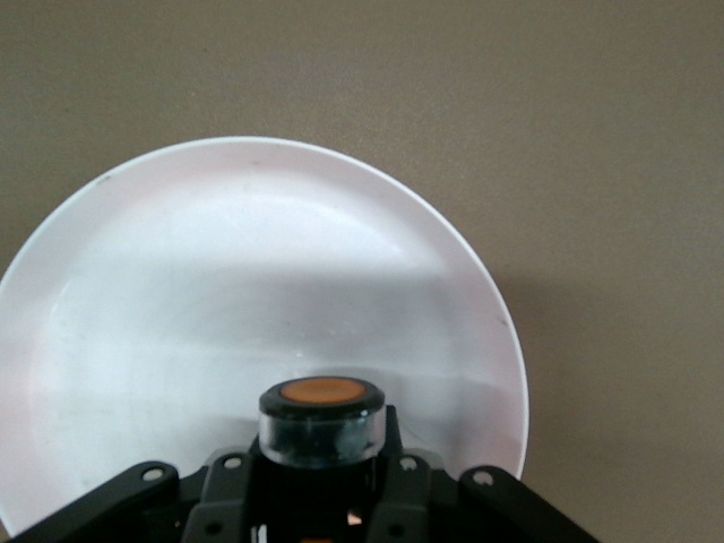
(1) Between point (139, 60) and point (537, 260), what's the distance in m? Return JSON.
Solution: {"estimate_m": 0.16}
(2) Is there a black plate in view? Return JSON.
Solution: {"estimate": false}
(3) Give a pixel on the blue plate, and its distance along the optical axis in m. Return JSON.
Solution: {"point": null, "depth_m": null}
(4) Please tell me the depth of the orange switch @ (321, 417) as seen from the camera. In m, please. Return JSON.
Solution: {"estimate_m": 0.11}
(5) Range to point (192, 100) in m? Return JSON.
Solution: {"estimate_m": 0.16}
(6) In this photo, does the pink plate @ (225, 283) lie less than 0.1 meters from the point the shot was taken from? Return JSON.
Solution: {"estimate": false}
